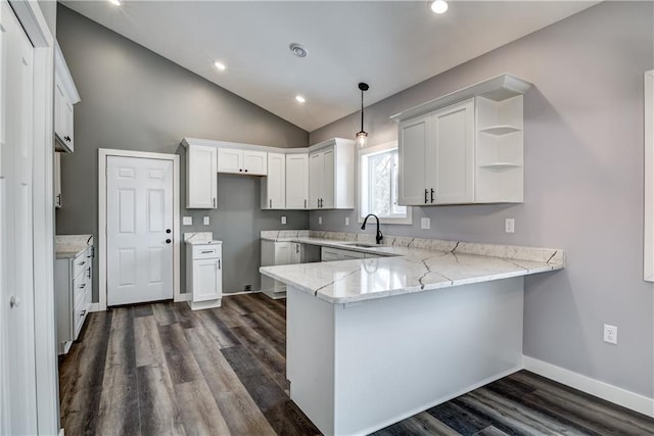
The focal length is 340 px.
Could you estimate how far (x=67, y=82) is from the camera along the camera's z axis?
3322mm

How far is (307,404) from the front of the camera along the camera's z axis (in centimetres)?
210

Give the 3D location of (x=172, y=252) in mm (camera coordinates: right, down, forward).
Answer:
(-2233, 501, 4926)

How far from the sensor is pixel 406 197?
3.44 m

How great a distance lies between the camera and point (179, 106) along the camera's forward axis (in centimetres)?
496

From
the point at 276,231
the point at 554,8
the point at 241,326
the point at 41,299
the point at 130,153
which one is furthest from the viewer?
the point at 276,231

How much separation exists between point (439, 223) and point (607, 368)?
1.74 meters

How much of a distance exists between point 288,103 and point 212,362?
3810 millimetres

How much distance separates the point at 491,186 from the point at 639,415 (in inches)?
69.3

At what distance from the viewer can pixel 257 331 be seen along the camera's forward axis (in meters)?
3.64

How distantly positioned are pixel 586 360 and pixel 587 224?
3.21ft

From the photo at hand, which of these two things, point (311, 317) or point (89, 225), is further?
point (89, 225)

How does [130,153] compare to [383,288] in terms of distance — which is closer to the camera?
[383,288]

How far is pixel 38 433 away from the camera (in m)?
1.63

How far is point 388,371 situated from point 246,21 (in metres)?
3.60

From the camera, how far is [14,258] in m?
1.45

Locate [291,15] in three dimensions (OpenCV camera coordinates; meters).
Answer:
(-0.34, -1.96, 3.31)

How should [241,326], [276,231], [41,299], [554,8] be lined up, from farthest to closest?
1. [276,231]
2. [241,326]
3. [554,8]
4. [41,299]

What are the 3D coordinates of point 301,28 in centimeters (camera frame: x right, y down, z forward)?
(-25, -192, 345)

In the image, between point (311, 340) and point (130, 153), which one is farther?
point (130, 153)

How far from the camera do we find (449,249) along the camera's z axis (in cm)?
343

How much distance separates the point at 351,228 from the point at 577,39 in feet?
10.6

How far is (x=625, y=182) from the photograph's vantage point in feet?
7.29
